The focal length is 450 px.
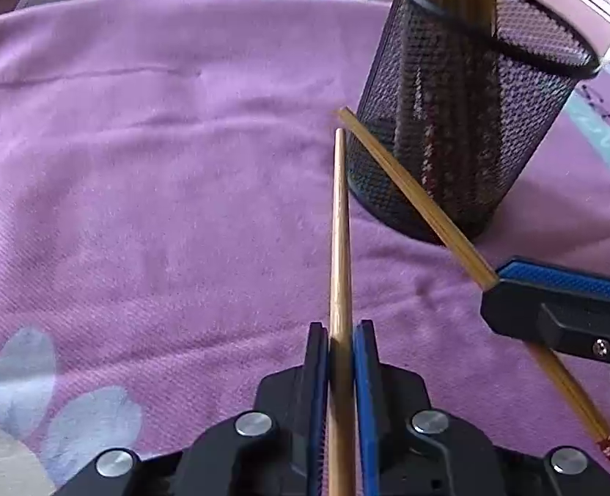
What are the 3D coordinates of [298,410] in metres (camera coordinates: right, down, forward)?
(-0.002, 0.032, 0.086)

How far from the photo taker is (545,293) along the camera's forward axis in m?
0.109

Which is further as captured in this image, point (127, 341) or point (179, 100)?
point (179, 100)

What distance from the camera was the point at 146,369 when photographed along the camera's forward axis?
0.133 m

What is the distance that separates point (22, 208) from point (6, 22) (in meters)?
0.157

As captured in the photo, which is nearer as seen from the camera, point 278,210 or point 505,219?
point 278,210

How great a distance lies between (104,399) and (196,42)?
0.201m

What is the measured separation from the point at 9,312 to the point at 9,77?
0.145m

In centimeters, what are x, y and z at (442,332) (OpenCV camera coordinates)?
(5.0, 3.2, 16.0)

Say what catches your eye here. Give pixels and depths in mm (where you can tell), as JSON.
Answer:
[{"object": "black mesh cup", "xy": [469, 114]}, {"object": "wooden chopstick", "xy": [341, 244]}, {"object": "purple cloth", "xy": [78, 186], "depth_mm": 169}]

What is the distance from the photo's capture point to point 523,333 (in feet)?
0.378

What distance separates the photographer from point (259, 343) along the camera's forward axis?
5.77 inches

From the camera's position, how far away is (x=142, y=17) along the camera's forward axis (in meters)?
0.239

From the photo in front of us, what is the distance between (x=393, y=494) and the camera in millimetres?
66

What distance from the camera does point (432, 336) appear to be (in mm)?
159

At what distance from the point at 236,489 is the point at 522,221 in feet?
0.622

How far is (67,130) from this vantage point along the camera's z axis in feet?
0.610

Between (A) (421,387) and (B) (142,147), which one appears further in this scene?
(B) (142,147)
